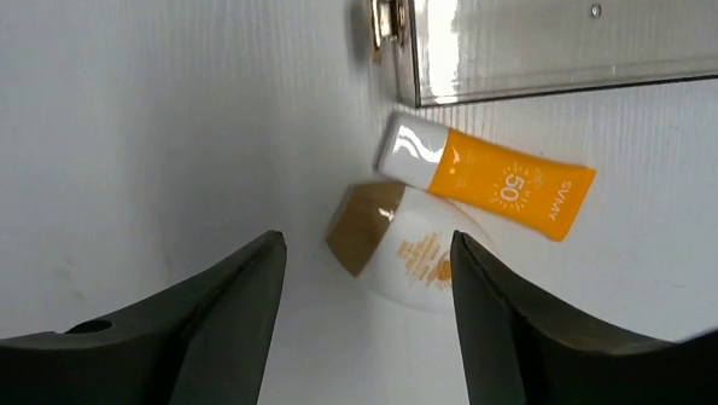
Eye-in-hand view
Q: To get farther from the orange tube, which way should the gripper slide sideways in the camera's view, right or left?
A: left
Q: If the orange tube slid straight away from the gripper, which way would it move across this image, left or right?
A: right
